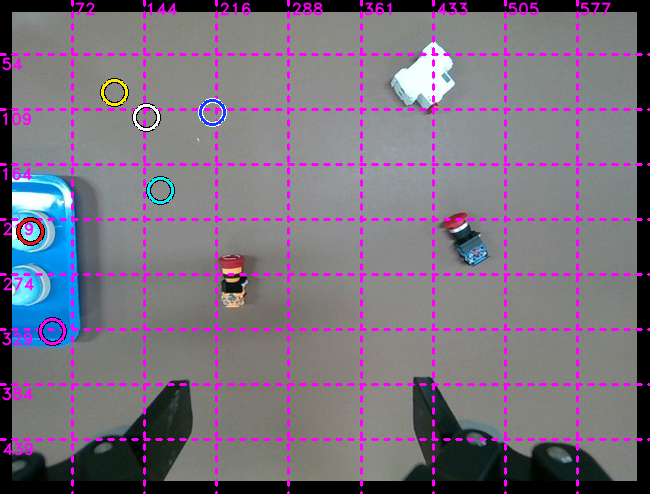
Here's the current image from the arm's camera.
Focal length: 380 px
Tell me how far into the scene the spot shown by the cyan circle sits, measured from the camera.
22.9 inches
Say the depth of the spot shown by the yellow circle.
22.2 inches
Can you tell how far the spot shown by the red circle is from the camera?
21.8 inches
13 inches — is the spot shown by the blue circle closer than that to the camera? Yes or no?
no
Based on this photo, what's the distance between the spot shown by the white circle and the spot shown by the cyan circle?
4.4 inches
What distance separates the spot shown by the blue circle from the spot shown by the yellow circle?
5.9 inches
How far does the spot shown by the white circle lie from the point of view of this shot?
22.4 inches
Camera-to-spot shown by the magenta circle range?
23.7 inches
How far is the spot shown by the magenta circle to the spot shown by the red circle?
6.5 inches
